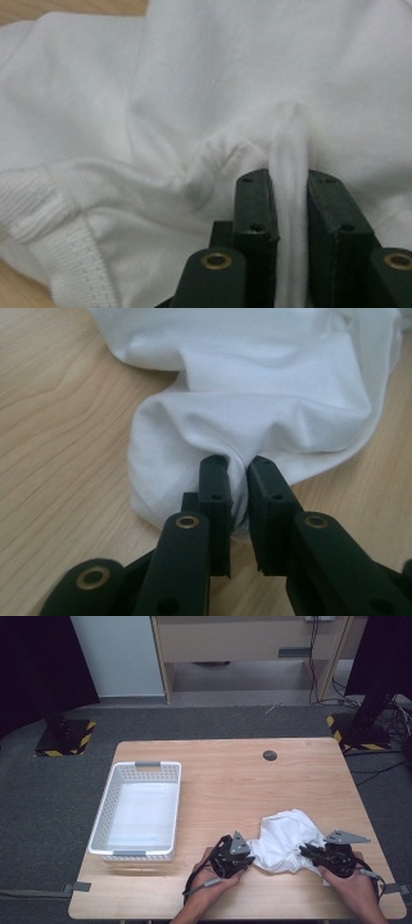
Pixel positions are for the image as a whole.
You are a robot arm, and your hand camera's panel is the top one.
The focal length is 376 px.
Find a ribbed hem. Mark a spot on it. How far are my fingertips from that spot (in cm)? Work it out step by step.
Where the fingertips would meet: pixel (282, 198), depth ≈ 11.2 cm
Ribbed hem: pixel (51, 221), depth ≈ 9.2 cm
Ahead = object depth − fingertip depth = 9.2 − 11.2 = -2.0 cm
Right of the fingertips ≈ -5.9 cm
Down from the fingertips ≈ 0.4 cm
Straight-line distance = √(ahead² + right² + down²) = √((-2.0)² + (-5.9)² + 0.4²) = 6.2 cm
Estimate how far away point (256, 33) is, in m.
0.121
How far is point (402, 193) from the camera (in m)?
0.098
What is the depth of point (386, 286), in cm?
6.0
